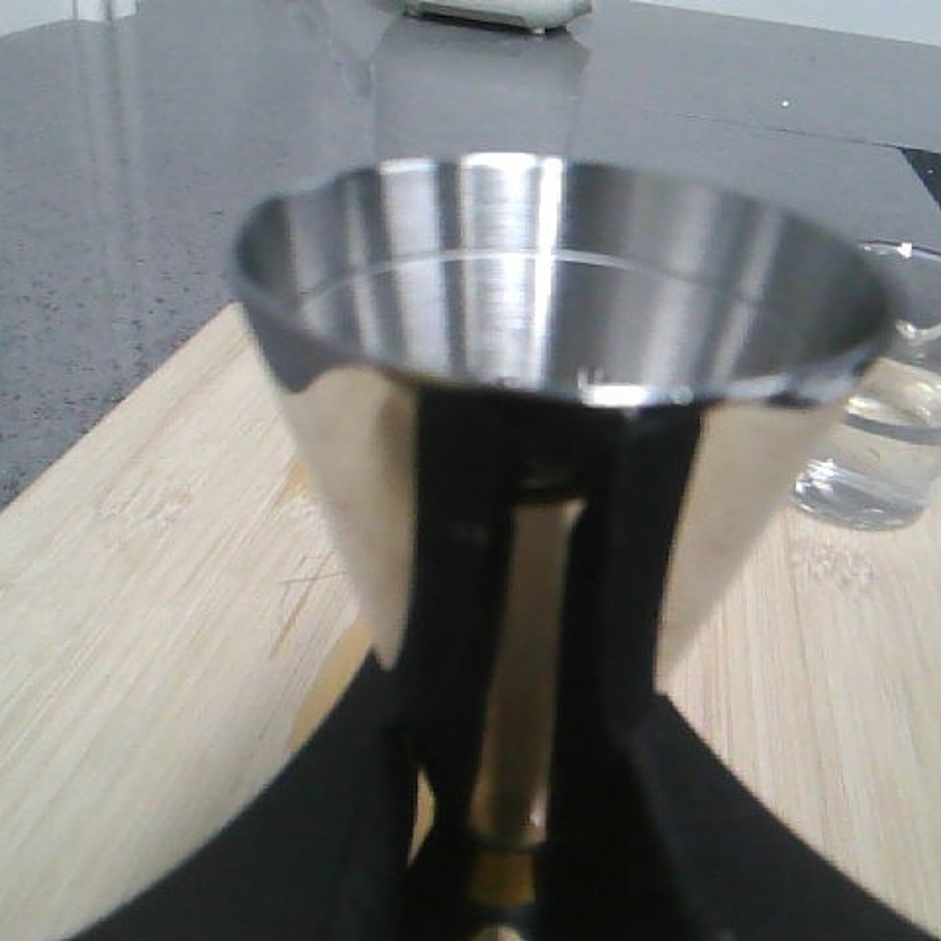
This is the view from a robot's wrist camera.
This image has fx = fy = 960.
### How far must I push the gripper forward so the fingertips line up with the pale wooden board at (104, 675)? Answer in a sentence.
Along the gripper's pointing direction, the pale wooden board at (104, 675) lies ahead of the fingertips by 0.055 m.

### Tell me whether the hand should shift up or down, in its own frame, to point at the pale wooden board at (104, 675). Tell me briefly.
Move the gripper down.

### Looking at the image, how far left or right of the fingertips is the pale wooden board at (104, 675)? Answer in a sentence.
The arm's lateral step to align the jaws with the pale wooden board at (104, 675) is 0.072 m left.

